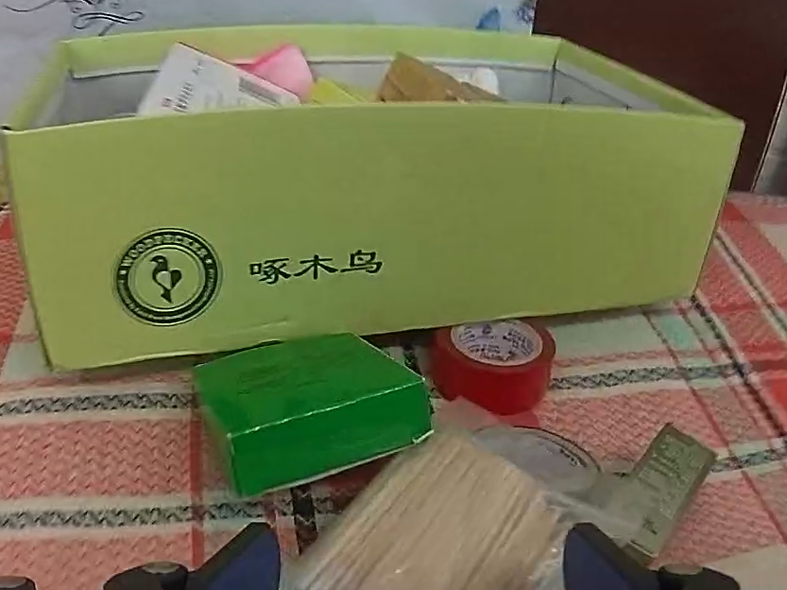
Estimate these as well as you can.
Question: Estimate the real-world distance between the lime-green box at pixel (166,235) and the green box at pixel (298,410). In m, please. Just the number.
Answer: 0.07

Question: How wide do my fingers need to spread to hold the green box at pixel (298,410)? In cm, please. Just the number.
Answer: 6

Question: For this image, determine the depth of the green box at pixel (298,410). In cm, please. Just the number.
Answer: 19

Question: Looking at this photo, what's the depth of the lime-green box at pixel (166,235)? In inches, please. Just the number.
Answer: 8

